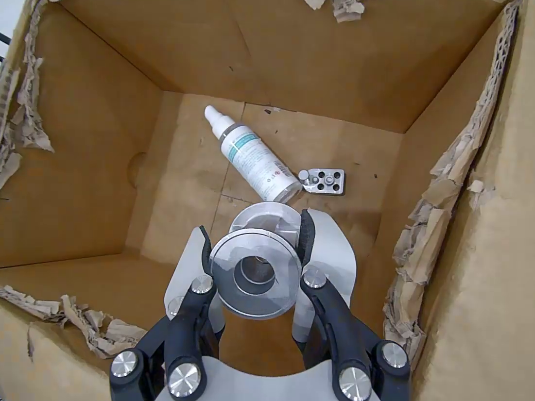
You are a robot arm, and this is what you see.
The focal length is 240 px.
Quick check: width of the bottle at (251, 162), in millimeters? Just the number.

39

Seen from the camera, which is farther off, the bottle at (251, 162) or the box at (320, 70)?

bottle

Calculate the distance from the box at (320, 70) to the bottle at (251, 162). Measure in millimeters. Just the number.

101

